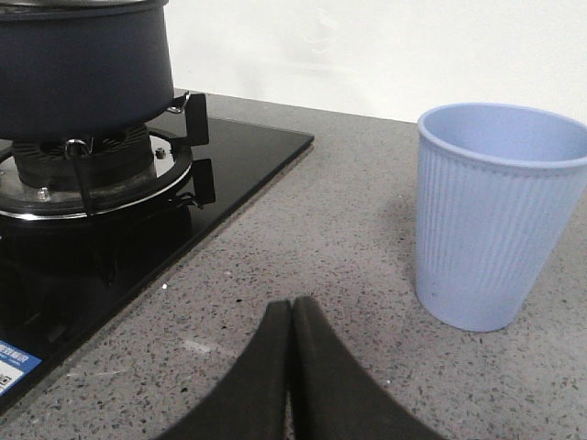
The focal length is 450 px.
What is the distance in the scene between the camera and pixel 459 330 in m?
0.248

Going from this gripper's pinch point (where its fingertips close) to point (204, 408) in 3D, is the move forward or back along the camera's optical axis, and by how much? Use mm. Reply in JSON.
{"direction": "back", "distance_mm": 49}

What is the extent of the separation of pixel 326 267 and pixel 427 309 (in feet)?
0.229

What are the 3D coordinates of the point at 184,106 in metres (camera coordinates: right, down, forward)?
(-0.100, -0.093, 0.403)

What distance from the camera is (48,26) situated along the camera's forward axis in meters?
0.272

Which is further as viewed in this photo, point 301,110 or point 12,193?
point 301,110

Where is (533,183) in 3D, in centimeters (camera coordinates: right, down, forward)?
(9.8, -1.1, 18.7)

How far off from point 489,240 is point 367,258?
0.349ft

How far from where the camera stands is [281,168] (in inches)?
16.59

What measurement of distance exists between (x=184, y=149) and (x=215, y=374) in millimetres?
251

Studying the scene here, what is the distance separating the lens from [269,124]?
531 mm

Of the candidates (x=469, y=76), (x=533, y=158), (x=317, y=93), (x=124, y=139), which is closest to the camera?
(x=533, y=158)

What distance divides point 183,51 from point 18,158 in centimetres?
33.6

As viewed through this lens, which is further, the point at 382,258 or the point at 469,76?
the point at 469,76

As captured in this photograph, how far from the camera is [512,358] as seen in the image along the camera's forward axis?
0.758 ft

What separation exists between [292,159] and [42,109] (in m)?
0.219

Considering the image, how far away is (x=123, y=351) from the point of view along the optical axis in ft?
0.768

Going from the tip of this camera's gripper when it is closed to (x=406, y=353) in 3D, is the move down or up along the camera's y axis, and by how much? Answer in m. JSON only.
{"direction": "down", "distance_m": 0.042}

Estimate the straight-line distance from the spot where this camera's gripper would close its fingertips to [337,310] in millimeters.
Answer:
147

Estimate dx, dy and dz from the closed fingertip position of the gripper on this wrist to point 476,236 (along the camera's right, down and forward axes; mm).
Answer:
(82, -20, 91)

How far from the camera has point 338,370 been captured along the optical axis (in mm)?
79

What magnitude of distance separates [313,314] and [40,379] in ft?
0.592

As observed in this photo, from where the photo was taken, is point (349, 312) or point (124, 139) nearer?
point (349, 312)

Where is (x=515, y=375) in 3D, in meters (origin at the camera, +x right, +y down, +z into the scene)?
(0.108, 0.081, 0.222)

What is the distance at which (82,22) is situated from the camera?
0.280 metres

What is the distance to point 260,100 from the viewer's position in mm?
613

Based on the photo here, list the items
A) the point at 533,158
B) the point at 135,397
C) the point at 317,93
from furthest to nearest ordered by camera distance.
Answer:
the point at 317,93
the point at 533,158
the point at 135,397
